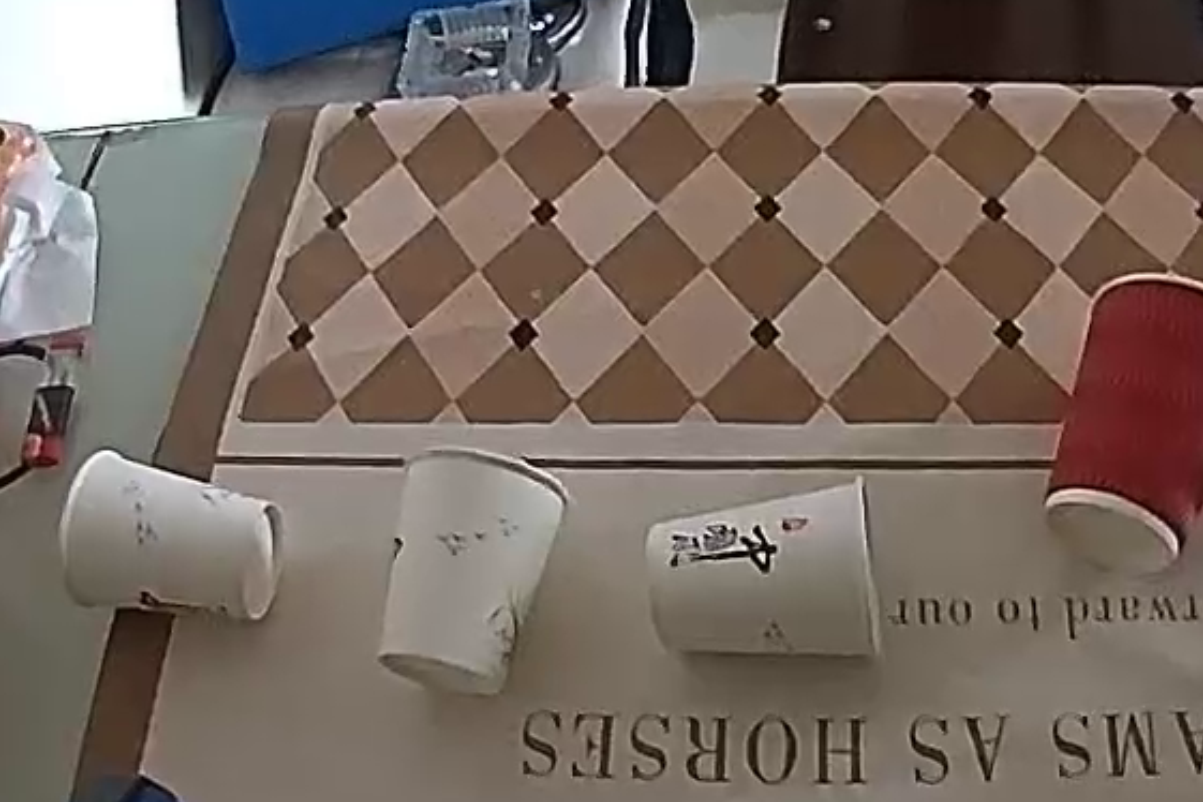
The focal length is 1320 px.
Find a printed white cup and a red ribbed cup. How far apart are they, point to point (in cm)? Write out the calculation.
Printed white cup: at (762, 571), depth: about 52.0 cm
Red ribbed cup: at (1156, 421), depth: about 54.4 cm
Gap across the image: about 18.0 cm
Depth gap = 54.4 - 52.0 = 2.4 cm
Distance = sqrt(gap across the image^2 + depth gap^2) = sqrt(18.0^2 + 2.4^2) = 18.2 cm
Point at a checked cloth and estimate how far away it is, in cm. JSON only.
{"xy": [931, 228], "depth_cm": 70.0}
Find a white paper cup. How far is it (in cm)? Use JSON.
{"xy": [170, 537], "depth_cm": 54.9}
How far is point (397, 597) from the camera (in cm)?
53.2
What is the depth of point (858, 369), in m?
0.648
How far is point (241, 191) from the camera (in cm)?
75.0
